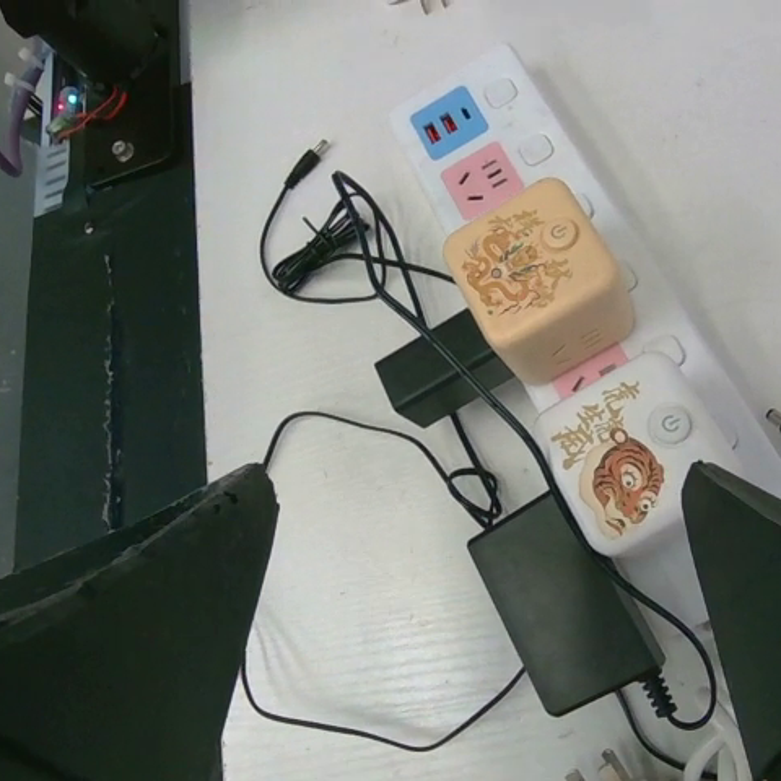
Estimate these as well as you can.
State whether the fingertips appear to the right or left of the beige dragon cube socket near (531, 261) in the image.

left

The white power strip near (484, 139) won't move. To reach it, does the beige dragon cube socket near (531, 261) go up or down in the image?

up

